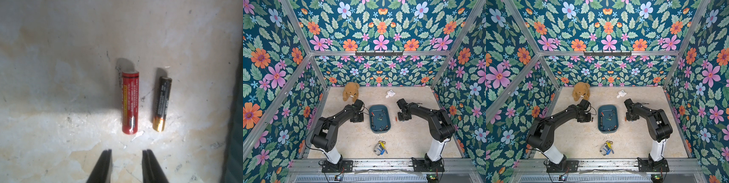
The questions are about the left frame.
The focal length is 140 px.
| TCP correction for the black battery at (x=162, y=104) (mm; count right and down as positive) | 25, -17 |
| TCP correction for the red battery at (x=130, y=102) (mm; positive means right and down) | 0, -22 |
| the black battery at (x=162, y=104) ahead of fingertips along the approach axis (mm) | 31 |
